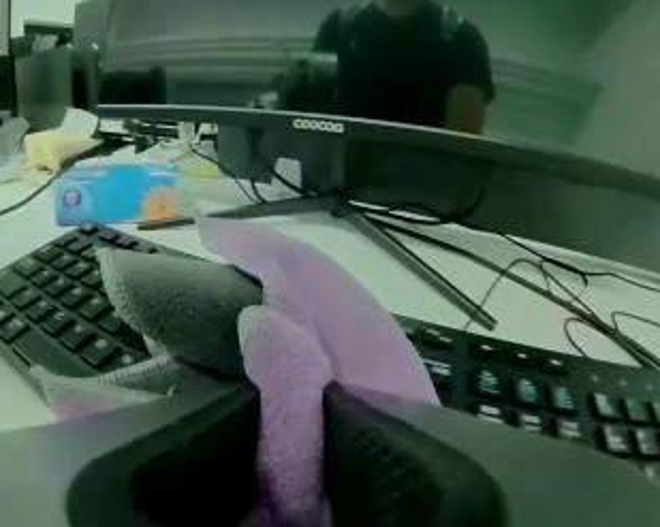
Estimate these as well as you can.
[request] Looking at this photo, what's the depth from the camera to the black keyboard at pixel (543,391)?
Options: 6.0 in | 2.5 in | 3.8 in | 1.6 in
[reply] 6.0 in
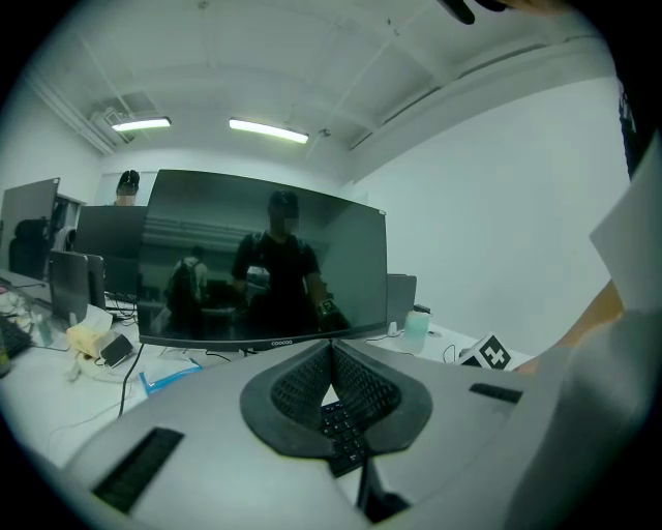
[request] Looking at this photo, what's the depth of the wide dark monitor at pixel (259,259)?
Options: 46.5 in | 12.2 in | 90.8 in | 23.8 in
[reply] 12.2 in
